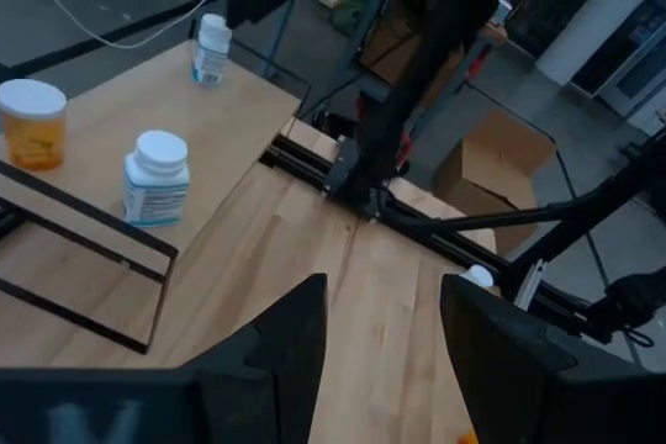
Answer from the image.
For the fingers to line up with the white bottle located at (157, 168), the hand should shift 6.7 inches to the left.
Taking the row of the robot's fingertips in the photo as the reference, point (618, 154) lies above it.
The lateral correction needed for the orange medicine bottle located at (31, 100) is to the left.
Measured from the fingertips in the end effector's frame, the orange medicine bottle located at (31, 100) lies 10.6 inches to the left, 1.6 inches up and 9.3 inches forward.
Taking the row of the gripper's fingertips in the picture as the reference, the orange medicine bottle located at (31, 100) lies above it.
